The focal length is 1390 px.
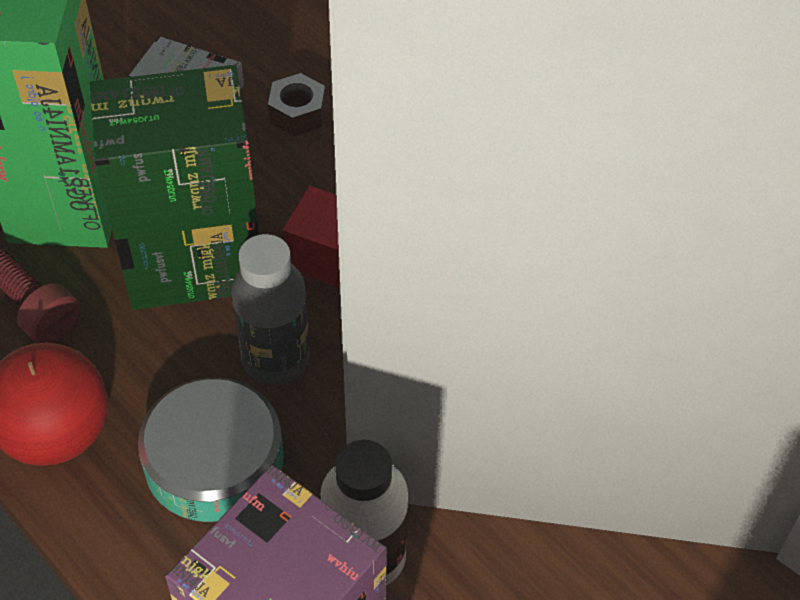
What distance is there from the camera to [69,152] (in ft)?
2.863

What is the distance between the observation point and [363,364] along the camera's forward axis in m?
0.722

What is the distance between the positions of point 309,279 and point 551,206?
36.3 cm

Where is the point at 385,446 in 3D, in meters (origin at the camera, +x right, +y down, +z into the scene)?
(-0.008, 0.083, 0.788)

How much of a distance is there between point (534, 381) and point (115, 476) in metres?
0.287

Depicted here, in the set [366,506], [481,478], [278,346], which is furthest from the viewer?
[278,346]

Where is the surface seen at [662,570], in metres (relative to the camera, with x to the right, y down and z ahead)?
(0.154, 0.159, 0.818)

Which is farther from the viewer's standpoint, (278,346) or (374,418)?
(278,346)

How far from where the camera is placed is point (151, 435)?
2.712 feet

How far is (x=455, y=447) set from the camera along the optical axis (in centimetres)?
77.8

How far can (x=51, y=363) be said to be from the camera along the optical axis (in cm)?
81.7

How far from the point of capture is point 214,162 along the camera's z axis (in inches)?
32.24

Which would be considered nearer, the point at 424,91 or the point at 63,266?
the point at 424,91

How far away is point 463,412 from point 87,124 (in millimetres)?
318

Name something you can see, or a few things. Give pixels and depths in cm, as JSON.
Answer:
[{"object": "can", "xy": [208, 446], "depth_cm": 82.3}, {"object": "bottle", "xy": [270, 312], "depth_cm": 82.7}]

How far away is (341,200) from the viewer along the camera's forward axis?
0.626 meters

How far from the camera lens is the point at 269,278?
0.809m

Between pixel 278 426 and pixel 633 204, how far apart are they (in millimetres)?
321
